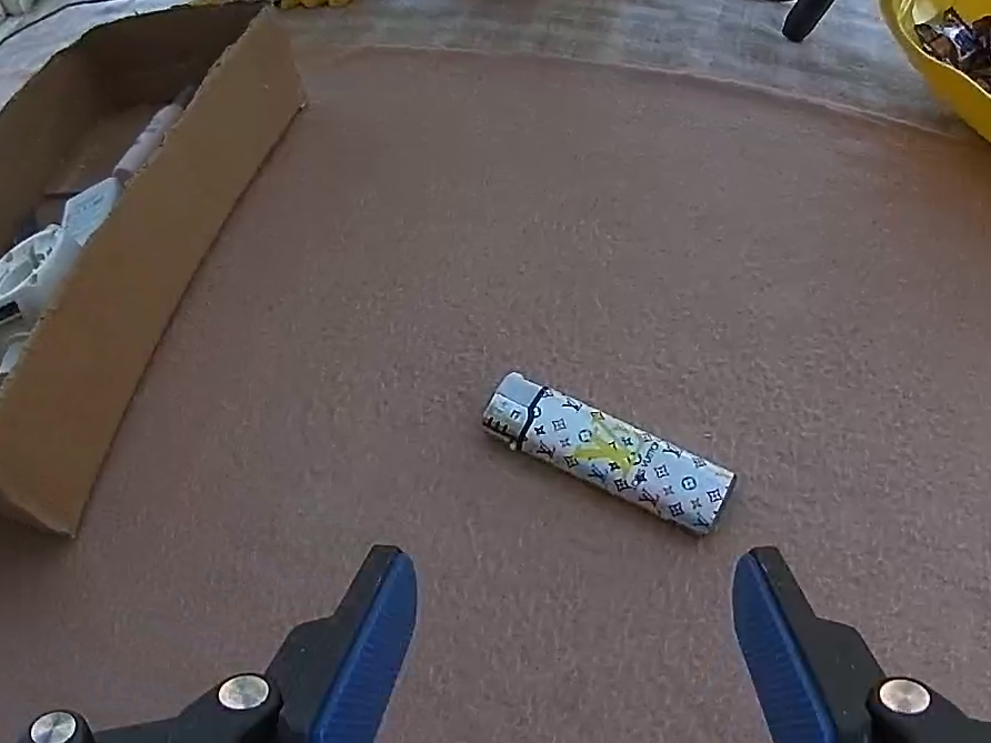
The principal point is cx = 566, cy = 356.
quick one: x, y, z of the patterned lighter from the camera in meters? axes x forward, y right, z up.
[0.221, -0.010, -0.011]
